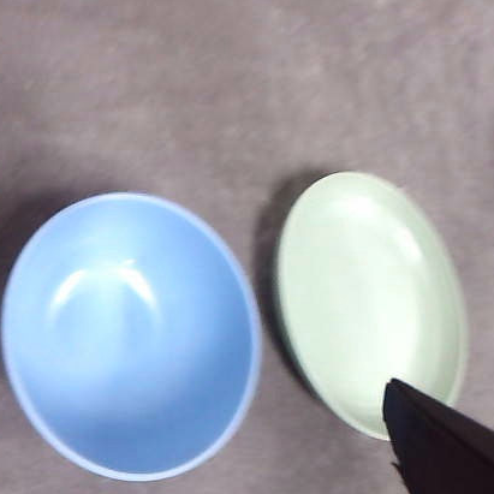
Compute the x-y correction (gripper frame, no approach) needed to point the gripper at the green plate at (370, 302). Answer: 14.5 cm right / 10.6 cm down
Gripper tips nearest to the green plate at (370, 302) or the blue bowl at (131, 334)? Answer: The blue bowl
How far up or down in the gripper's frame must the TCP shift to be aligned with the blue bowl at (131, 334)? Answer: 7.5 cm down
